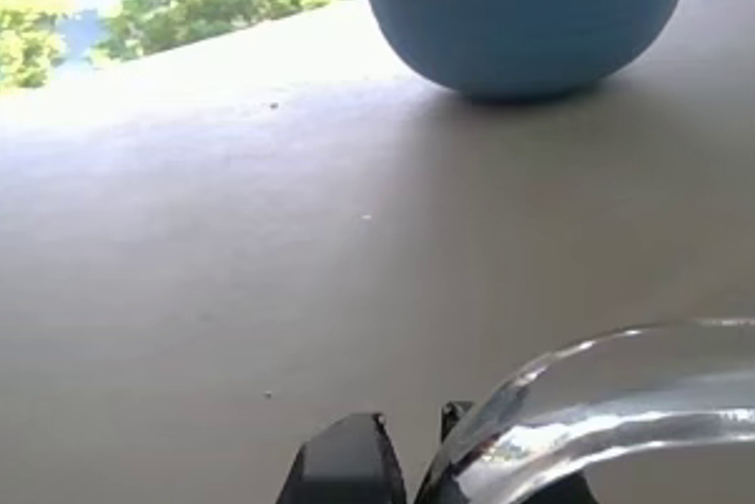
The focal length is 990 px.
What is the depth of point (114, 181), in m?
0.374
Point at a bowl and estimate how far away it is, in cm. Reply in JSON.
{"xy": [543, 36], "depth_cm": 36.9}
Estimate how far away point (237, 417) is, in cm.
22.9
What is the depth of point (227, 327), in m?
0.267
